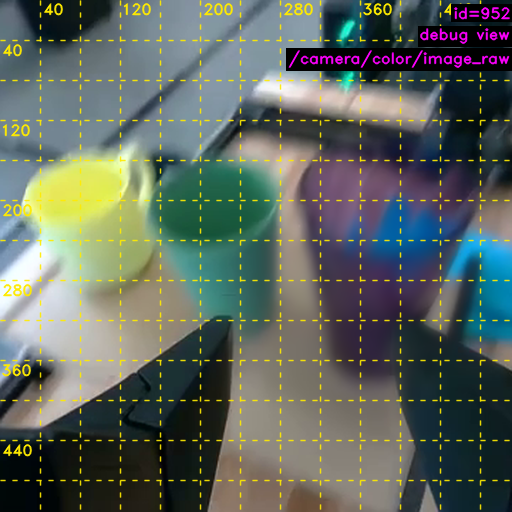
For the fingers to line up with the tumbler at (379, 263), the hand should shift 3.7 cm to the right.
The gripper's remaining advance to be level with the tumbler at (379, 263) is 10.8 cm.
